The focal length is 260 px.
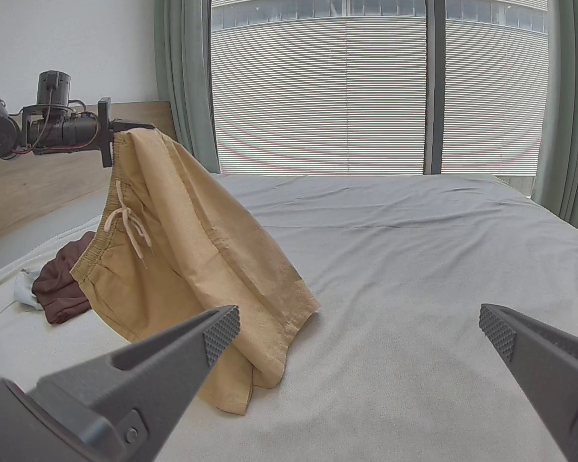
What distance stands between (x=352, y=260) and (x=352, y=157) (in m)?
1.034

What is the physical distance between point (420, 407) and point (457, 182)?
1.167 m

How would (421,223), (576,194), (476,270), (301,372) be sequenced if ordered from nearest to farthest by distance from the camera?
(301,372) → (476,270) → (421,223) → (576,194)

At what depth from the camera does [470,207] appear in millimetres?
831

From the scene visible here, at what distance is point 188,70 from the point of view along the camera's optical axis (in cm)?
137.3

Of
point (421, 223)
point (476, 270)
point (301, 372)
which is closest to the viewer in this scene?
point (301, 372)

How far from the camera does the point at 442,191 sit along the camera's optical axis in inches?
39.87

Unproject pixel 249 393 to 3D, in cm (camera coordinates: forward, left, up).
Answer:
(37.0, 6.8, -24.0)

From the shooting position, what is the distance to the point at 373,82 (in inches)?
50.81

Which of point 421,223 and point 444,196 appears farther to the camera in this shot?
point 444,196

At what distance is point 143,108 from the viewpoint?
1.339 m

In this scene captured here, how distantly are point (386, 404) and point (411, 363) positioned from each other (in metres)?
0.081

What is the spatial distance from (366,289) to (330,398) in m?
0.256

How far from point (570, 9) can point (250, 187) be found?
6.946 feet

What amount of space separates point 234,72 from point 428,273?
1600 millimetres

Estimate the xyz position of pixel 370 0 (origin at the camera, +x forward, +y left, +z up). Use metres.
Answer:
(1.073, -0.400, 1.332)

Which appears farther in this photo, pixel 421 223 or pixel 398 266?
pixel 421 223

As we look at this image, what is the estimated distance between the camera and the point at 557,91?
2.532 ft

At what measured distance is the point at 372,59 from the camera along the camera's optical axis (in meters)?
1.231

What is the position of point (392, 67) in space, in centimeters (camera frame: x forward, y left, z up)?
(122.1, -57.1, 94.5)

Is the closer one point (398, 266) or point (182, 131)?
point (398, 266)

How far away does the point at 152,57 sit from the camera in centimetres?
139.4

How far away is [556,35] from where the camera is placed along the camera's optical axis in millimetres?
631
